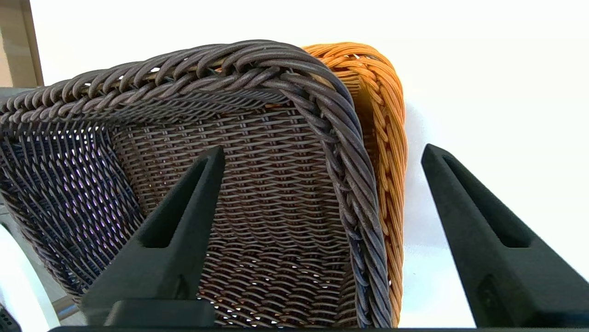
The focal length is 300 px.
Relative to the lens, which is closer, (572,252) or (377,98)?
(377,98)

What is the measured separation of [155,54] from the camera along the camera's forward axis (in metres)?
0.422

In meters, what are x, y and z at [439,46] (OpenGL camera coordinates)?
(0.119, 0.100, -0.243)

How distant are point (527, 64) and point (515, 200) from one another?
10.4cm

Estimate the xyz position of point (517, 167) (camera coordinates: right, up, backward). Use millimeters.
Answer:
(174, 1, -230)

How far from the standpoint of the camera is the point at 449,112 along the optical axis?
0.814 ft

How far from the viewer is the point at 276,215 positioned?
1.002ft

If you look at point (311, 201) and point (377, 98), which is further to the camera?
point (311, 201)

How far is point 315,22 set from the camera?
0.965ft

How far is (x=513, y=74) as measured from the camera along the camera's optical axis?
22.1 centimetres

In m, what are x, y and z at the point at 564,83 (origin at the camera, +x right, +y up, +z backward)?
(0.189, 0.060, -0.208)

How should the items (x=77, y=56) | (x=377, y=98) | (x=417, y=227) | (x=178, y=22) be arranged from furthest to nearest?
(x=77, y=56) → (x=178, y=22) → (x=417, y=227) → (x=377, y=98)

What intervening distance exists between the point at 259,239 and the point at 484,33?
275 millimetres

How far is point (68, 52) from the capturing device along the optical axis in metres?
0.545

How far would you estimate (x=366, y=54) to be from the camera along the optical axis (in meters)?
0.199

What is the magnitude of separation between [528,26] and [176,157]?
0.334 meters

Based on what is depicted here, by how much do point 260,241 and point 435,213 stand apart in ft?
0.584

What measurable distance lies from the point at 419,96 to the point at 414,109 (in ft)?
0.040

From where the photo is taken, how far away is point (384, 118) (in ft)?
0.648

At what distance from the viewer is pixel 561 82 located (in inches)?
8.22

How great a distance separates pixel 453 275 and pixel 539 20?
0.698ft

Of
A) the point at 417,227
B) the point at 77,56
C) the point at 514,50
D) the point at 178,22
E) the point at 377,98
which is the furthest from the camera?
the point at 77,56

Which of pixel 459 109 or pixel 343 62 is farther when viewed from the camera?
pixel 459 109
